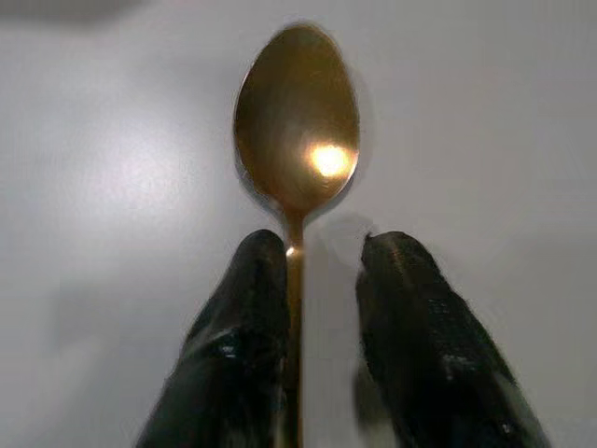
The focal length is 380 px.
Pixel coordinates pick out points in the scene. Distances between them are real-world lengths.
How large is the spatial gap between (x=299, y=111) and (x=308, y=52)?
0.060 ft

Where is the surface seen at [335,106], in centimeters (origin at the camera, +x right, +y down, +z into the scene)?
(1.1, -3.5, 11.8)

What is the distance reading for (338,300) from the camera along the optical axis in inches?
4.15

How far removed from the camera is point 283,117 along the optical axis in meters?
0.118

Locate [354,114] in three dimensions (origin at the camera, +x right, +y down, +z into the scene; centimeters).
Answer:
(1.7, -3.3, 11.9)

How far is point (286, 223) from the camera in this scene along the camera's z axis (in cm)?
10.8

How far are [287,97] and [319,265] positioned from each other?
53mm

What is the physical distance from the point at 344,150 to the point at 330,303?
4.5 centimetres

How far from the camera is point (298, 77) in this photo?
0.385 ft

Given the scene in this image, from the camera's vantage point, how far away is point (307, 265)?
11.1cm

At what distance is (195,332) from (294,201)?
0.052 meters

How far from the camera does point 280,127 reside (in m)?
0.118

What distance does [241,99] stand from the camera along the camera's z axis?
0.115 m

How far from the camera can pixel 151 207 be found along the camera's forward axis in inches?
4.53

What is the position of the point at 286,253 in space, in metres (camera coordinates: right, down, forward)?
(-0.003, 0.008, 0.099)

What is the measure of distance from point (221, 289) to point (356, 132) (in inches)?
2.62

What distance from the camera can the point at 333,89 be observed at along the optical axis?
4.67 inches
